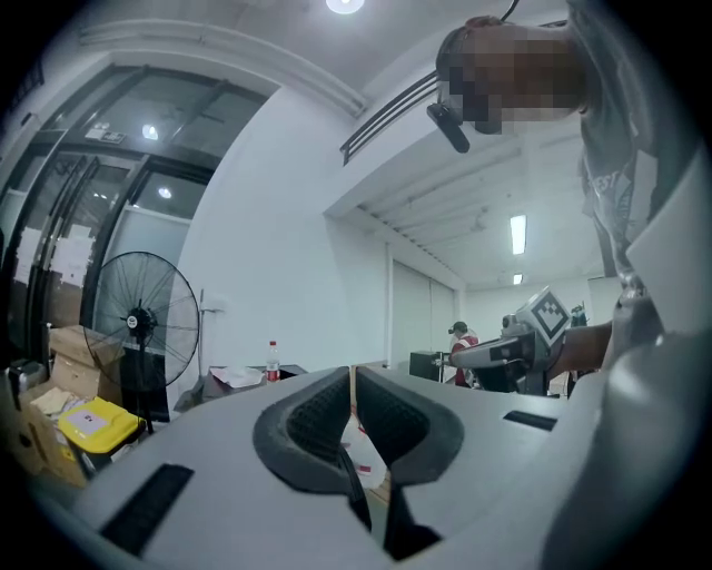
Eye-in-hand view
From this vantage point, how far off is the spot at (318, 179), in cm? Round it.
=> ~179 cm
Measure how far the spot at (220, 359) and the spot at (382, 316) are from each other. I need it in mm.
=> ~1820 mm
